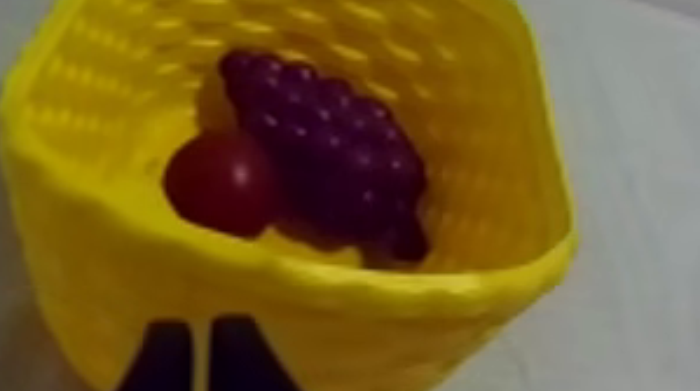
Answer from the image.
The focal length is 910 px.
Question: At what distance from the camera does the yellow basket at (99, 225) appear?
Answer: 25.1 centimeters

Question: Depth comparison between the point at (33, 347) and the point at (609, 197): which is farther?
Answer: The point at (609, 197)

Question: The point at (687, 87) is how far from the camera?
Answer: 59.9 centimeters

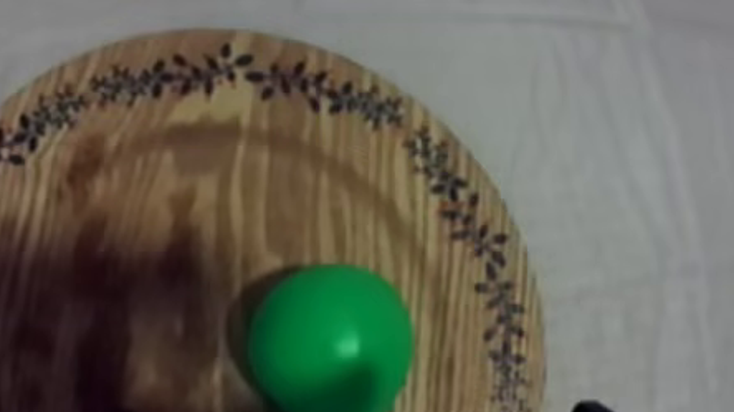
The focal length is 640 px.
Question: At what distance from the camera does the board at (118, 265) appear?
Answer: 30.0 centimeters

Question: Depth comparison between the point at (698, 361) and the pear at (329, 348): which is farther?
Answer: The point at (698, 361)

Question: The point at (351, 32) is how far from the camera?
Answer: 36.5 centimeters

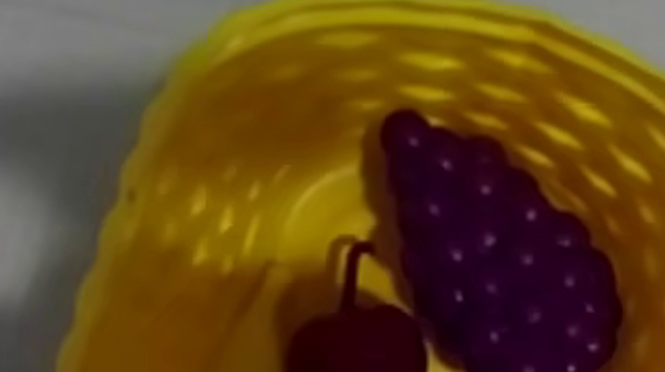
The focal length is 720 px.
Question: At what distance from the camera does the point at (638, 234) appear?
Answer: 24.2 centimeters

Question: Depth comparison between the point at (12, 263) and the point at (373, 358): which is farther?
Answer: The point at (12, 263)

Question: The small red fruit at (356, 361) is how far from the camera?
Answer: 25.4 centimeters

